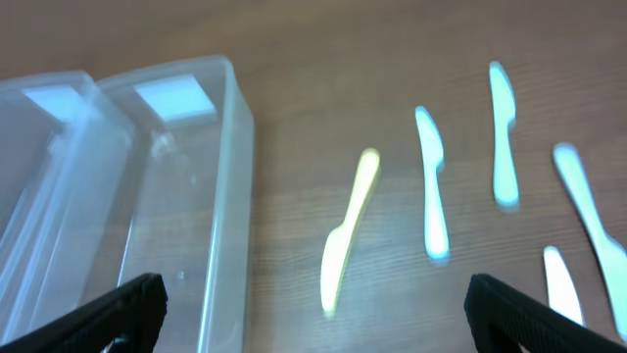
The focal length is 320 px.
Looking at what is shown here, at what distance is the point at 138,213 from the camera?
40.7 centimetres

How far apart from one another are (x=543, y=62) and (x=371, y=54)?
8.03 inches

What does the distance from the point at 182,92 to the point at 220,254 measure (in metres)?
0.234

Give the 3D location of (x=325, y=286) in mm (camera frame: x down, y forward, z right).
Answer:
(112, 319, 15)

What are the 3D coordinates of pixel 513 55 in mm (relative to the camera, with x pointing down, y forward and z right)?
(-146, 385, 248)

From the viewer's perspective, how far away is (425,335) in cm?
28.3

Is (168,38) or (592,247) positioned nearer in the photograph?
(592,247)

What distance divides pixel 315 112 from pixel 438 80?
157 mm

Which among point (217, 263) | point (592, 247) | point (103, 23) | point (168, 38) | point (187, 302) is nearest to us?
point (217, 263)

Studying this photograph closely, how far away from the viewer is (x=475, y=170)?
336mm

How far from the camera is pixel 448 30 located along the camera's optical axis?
42.3 cm

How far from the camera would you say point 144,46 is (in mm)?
554

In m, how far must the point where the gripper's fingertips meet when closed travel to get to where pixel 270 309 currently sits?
0.253

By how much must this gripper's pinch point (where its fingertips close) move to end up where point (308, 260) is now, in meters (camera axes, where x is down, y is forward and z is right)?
(0.055, 0.241, -0.003)

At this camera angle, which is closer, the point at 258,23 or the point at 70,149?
the point at 70,149

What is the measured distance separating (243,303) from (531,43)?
452 millimetres

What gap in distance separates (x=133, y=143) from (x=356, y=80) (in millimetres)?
327

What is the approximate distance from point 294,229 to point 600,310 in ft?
0.918

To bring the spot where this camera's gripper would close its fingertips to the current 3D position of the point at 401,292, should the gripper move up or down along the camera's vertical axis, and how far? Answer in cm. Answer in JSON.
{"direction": "down", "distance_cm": 7.7}

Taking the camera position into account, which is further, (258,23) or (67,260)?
(258,23)

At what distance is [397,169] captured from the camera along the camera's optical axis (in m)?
0.356

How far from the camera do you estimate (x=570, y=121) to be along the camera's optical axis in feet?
1.101

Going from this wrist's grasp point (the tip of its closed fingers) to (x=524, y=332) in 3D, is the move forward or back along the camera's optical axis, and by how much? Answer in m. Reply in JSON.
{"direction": "back", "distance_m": 0.026}

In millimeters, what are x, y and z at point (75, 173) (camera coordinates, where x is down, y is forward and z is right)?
(-2, 339, -252)

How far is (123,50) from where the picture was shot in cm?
56.3

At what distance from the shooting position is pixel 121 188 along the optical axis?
43.0 cm

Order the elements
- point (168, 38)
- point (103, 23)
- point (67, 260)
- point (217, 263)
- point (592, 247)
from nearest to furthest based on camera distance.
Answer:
point (217, 263)
point (592, 247)
point (67, 260)
point (168, 38)
point (103, 23)
